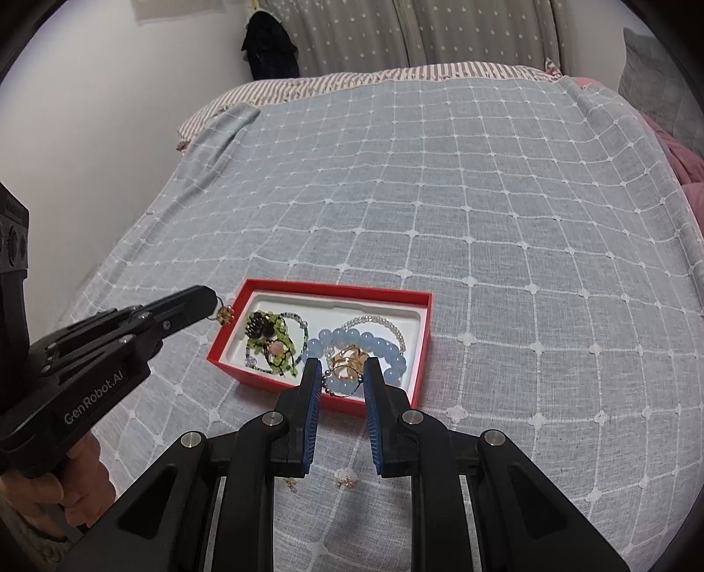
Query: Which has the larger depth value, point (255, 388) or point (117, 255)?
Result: Farther: point (117, 255)
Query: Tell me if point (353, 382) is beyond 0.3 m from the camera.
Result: nope
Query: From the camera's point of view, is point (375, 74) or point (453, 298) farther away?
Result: Point (375, 74), by depth.
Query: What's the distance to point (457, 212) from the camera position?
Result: I'd say 0.343 m.
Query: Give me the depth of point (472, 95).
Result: Somewhere near 0.492 m.
